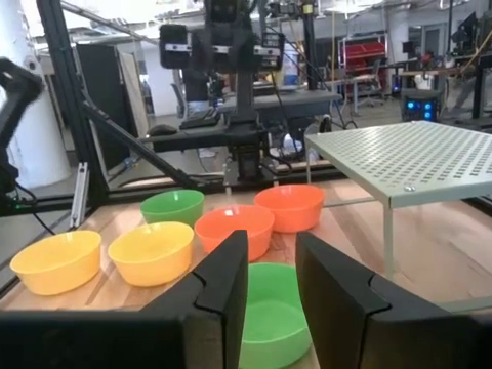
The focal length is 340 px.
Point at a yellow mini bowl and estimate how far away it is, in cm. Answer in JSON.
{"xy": [144, 251], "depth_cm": 51.8}
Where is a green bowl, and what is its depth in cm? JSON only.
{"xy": [164, 203], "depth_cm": 65.2}
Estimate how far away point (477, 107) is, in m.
3.675
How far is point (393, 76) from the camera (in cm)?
404.0
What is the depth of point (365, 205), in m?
0.607
